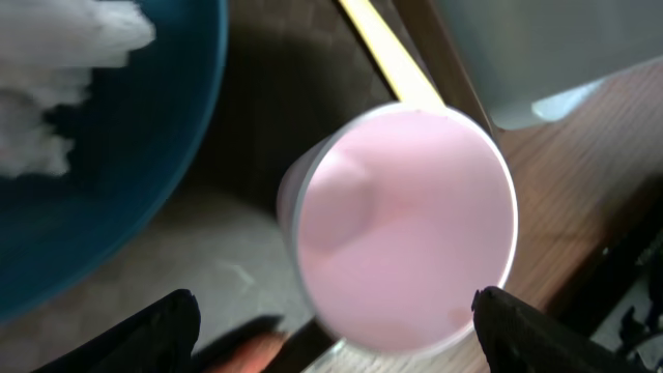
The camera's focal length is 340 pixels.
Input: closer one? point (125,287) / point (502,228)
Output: point (502,228)
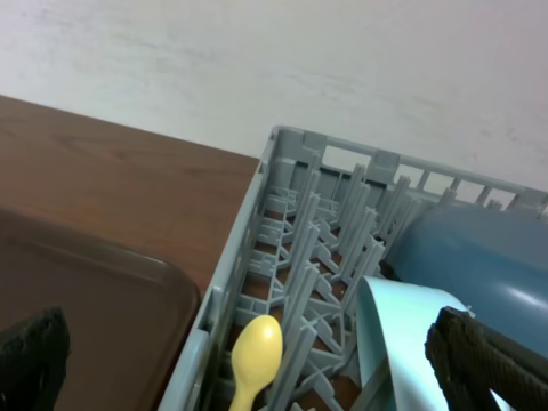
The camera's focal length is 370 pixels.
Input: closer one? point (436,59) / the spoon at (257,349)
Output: spoon at (257,349)
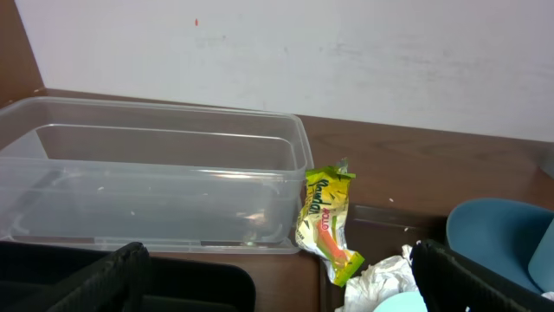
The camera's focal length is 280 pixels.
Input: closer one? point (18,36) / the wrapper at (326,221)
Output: wrapper at (326,221)
